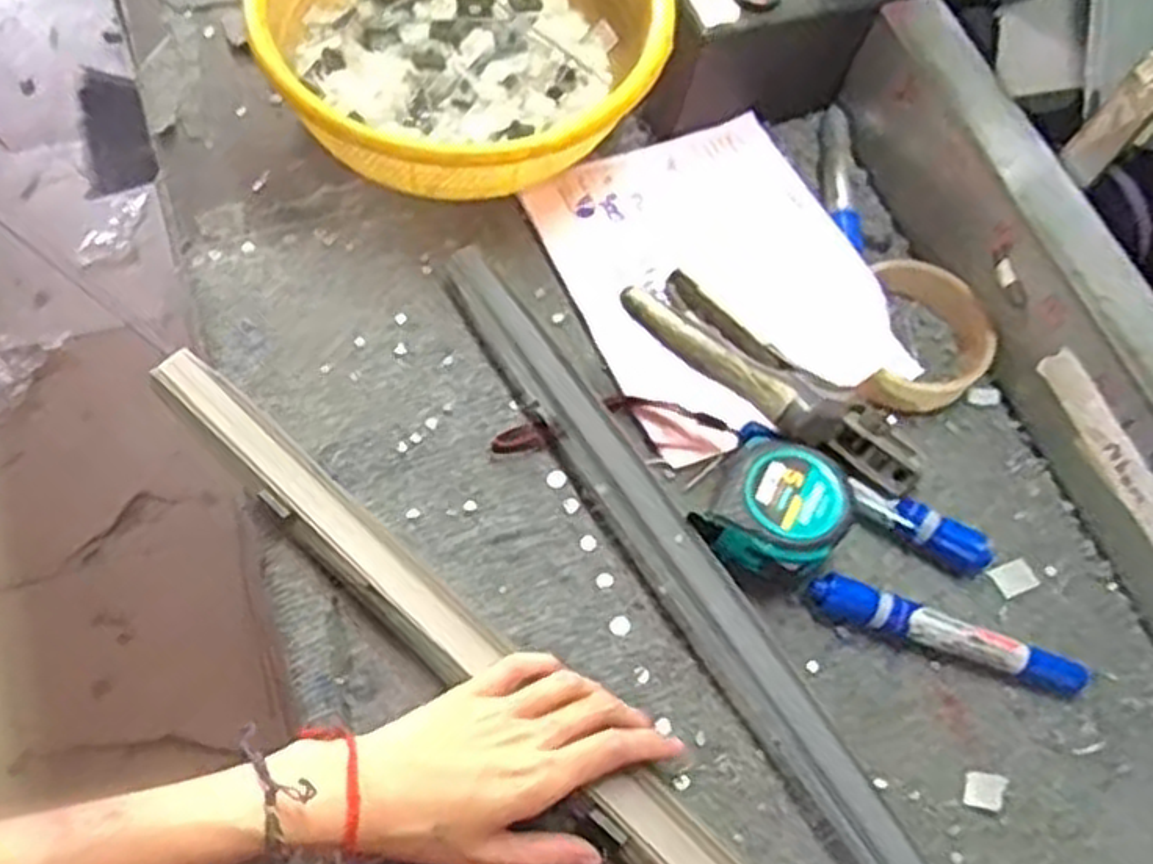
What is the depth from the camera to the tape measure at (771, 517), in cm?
50.9
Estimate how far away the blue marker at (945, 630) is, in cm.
50.1
